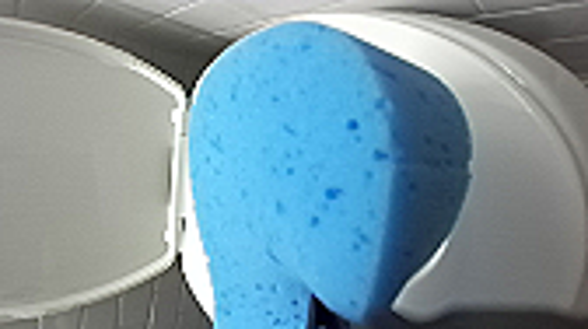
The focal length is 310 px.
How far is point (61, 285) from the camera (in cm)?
40.6
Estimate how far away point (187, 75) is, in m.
0.758
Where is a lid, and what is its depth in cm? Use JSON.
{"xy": [89, 134], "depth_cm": 43.4}
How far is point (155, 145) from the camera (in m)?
0.476
